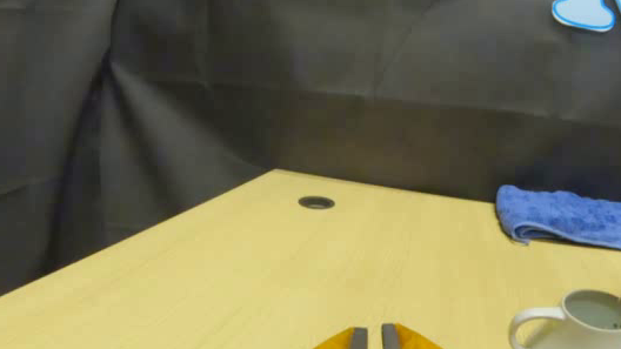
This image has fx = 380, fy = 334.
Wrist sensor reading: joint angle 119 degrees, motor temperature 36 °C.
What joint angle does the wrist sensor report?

119 degrees.

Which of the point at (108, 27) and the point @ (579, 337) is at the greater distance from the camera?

the point at (108, 27)

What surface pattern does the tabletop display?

The tabletop displays a faint, light wood grain.

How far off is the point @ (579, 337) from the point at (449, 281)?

19.0 centimeters

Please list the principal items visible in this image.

A table, a cup, a folded cloth, dark fabric and gripper tips.

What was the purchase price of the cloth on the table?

The photo cannot show its price.

